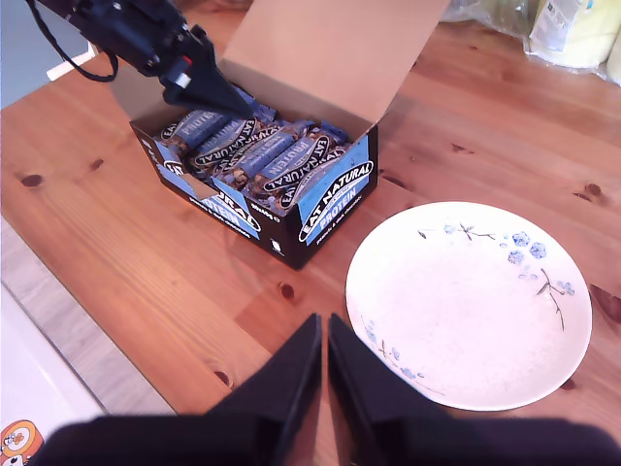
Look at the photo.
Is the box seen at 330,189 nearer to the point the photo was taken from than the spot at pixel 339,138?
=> yes
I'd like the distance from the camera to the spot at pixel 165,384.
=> I'd say 38.6 centimetres.
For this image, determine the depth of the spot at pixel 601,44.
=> Around 55.2 centimetres.
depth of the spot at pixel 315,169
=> It's about 43.7 centimetres away.
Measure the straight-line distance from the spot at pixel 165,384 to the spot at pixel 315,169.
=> It comes to 24.2 centimetres.
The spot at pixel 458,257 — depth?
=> Depth: 41.8 centimetres.
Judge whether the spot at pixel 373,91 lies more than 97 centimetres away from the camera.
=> no
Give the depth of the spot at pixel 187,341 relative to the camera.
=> The spot at pixel 187,341 sits about 41.0 centimetres away.
